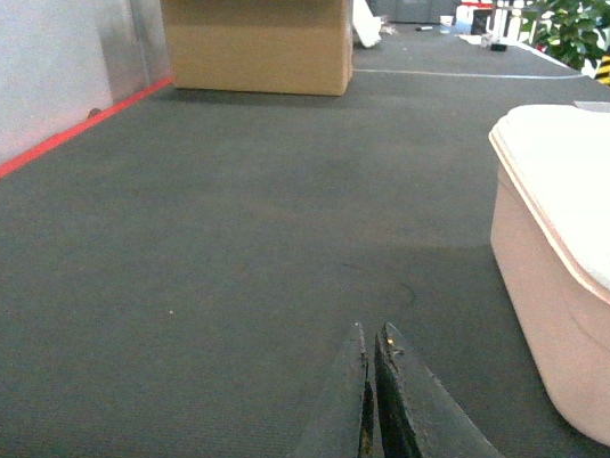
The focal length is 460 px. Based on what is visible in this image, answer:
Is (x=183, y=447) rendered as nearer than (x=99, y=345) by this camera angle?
Yes

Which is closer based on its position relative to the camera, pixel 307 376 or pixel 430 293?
pixel 307 376

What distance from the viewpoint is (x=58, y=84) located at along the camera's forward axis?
0.957 meters

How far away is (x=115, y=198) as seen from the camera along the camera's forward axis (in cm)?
68.1

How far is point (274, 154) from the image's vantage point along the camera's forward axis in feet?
2.728

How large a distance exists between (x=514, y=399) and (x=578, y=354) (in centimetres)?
8.2

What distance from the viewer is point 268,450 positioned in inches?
12.80

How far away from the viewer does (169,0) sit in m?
1.160

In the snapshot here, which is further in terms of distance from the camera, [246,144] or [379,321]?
[246,144]

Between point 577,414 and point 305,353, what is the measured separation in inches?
8.31

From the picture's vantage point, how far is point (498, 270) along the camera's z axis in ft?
1.615

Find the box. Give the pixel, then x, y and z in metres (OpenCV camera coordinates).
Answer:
[574, 330], at (0.172, 0.066, 0.282)

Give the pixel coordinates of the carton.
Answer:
[261, 38]

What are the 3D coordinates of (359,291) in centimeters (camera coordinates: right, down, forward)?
(5.6, 6.4, 47.2)

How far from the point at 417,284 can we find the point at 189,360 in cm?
23.8

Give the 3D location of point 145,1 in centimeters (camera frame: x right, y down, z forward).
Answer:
(-44.0, -63.1, 130.7)

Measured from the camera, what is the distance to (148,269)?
516 millimetres

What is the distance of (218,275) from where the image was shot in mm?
502

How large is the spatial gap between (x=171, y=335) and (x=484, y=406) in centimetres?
27.3
